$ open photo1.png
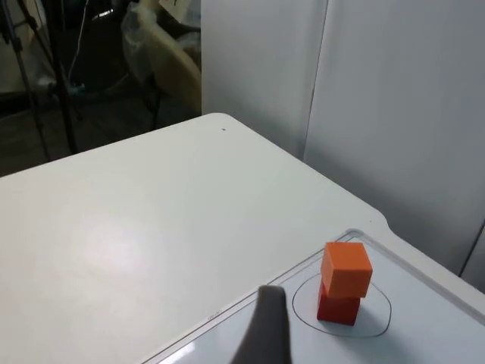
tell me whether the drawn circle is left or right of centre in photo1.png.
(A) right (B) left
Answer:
(A) right
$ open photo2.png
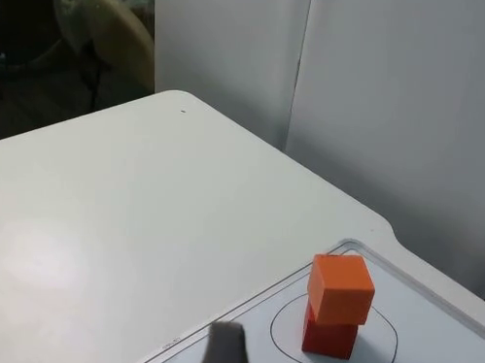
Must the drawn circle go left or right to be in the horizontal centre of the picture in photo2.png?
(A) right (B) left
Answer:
(B) left
